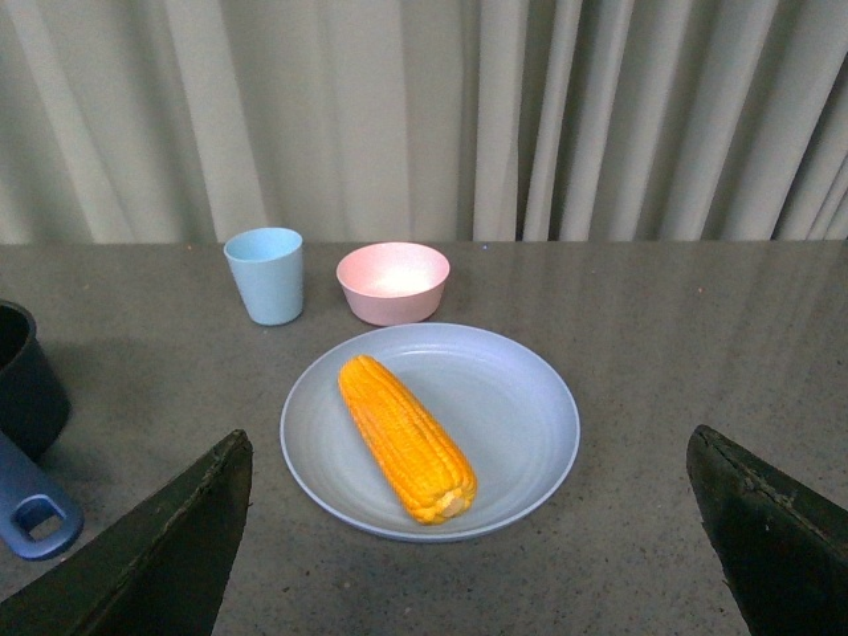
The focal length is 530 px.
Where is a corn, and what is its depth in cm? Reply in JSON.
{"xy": [425, 467], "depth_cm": 33.6}
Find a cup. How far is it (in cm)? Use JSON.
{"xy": [272, 284], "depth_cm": 52.2}
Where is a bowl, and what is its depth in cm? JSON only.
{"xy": [392, 281], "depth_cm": 61.3}
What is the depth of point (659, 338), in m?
0.532
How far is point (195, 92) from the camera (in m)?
0.608
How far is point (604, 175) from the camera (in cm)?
68.3
